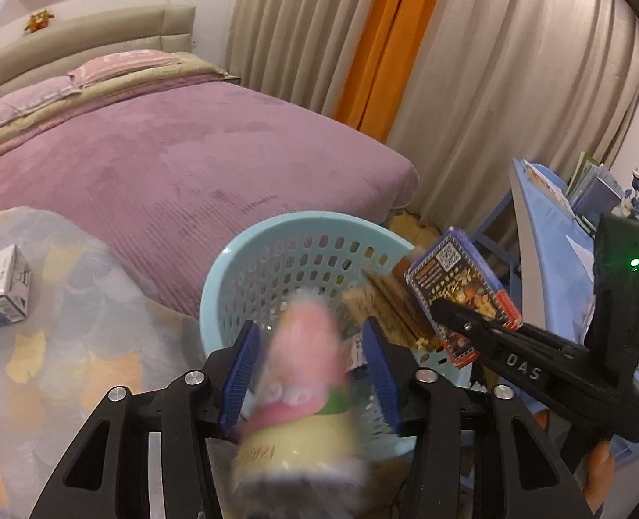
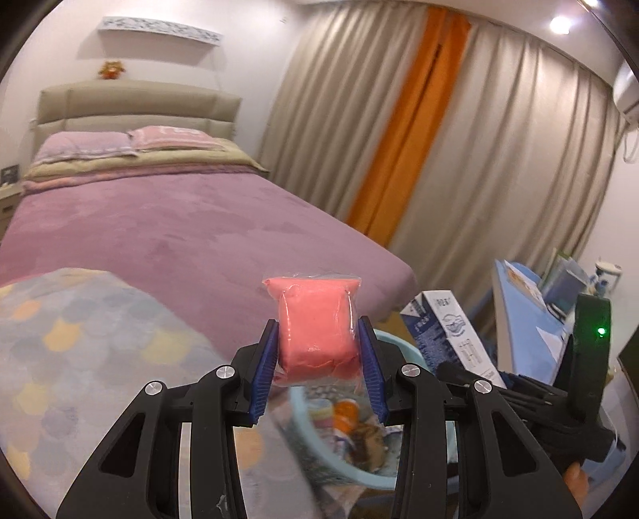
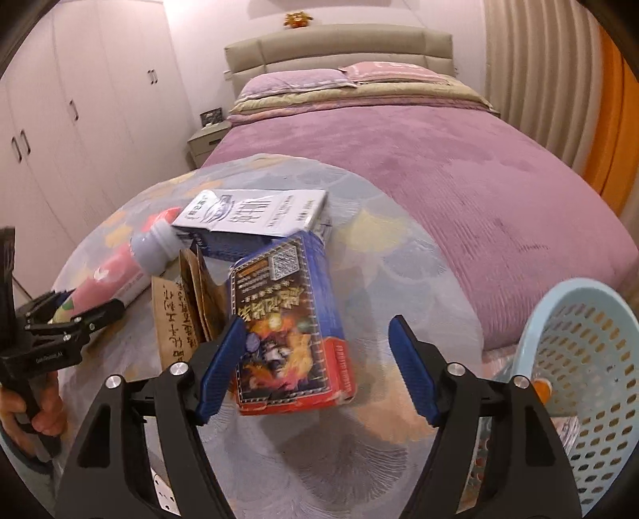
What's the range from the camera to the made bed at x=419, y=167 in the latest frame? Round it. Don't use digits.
Sixty-four centimetres

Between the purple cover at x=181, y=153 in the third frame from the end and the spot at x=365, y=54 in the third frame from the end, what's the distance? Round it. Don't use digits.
One hundred forty centimetres

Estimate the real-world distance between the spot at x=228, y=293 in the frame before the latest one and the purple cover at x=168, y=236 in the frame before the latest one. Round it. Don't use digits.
Thirty-four centimetres

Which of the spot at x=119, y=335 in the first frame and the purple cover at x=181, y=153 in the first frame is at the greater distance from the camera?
The purple cover at x=181, y=153 in the first frame

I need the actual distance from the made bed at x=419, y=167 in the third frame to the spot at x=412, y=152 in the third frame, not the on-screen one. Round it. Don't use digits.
Twelve centimetres

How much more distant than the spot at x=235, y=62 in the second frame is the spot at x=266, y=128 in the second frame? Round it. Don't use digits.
Seventy-one centimetres

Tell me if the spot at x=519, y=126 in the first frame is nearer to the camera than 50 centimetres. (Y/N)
N

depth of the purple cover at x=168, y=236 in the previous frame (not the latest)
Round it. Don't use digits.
Seventy-two centimetres

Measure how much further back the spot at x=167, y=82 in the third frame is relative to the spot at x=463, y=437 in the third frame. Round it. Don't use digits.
One hundred twenty-nine centimetres

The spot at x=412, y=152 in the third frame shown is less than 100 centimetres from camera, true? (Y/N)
Y

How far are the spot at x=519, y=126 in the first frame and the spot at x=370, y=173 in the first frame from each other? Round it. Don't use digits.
One hundred seven centimetres

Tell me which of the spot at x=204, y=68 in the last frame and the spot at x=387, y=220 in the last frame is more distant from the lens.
The spot at x=204, y=68 in the last frame

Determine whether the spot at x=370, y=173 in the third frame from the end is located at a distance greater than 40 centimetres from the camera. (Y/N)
Y

